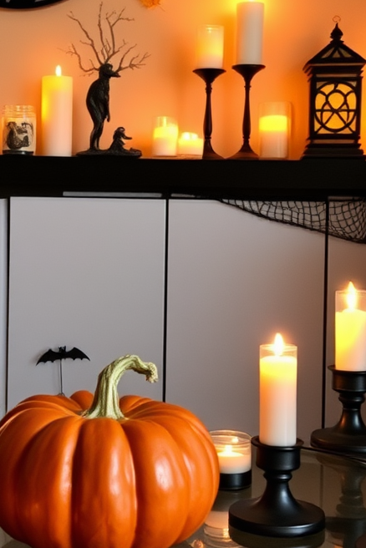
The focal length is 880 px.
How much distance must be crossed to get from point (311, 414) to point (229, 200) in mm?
608

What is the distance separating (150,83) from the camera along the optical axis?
2712 millimetres

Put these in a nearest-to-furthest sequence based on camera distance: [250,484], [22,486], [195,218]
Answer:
[22,486], [250,484], [195,218]

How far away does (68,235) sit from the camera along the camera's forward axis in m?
2.38

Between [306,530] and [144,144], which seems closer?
[306,530]

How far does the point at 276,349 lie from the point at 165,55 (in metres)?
1.91

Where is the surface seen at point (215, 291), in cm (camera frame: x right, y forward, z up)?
(9, 239, -5)

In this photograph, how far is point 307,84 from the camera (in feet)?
8.84

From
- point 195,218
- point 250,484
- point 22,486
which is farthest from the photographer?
point 195,218

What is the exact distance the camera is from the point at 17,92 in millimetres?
2725

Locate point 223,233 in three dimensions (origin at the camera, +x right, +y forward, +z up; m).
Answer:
(0.11, 2.38, 0.11)

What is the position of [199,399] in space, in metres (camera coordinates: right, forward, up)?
(0.04, 2.38, -0.34)

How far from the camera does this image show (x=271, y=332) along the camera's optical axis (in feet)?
7.72

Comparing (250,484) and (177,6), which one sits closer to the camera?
(250,484)

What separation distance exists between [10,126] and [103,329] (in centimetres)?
71

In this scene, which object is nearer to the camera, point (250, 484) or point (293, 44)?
point (250, 484)

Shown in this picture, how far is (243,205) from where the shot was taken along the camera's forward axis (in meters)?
2.38

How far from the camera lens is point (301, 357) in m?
2.38

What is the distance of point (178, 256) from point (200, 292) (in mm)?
116

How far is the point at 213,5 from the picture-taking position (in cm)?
270

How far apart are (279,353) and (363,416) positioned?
1.53 meters

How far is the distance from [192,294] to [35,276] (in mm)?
431

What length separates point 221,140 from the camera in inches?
107
